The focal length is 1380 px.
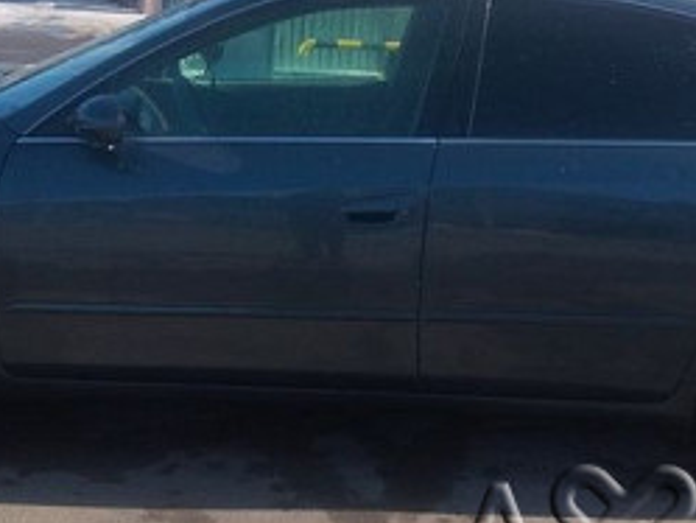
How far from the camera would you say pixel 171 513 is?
4.17m

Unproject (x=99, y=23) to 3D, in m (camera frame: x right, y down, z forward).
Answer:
(-3.90, -3.73, 21.51)

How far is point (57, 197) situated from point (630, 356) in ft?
5.90

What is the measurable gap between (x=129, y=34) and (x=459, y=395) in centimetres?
158

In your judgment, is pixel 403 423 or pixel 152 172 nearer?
pixel 152 172

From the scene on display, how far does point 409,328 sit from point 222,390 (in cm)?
62

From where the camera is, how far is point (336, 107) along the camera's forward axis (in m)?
4.31

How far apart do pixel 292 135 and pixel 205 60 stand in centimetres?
39

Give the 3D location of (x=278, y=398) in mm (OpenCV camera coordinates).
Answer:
(-215, 422, 4320)

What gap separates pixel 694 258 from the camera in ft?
13.6

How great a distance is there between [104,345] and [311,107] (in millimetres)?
974

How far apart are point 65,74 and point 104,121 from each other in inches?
17.7

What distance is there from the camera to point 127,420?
15.9 ft

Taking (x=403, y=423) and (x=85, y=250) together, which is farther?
(x=403, y=423)

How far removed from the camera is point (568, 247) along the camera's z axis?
413 centimetres

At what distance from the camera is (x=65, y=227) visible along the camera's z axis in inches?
162

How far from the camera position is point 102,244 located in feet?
13.5

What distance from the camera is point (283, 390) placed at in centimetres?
430

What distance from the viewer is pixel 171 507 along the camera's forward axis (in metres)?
4.20

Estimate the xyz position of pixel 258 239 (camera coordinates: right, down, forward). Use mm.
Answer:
(-265, -68, 4107)
